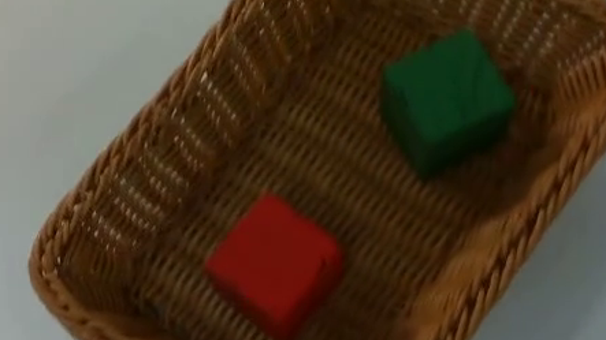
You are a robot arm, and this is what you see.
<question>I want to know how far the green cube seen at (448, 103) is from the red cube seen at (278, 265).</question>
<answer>~11.7 cm</answer>
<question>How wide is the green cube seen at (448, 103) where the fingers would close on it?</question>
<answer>~6.3 cm</answer>
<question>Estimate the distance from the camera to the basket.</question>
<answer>~47.7 cm</answer>
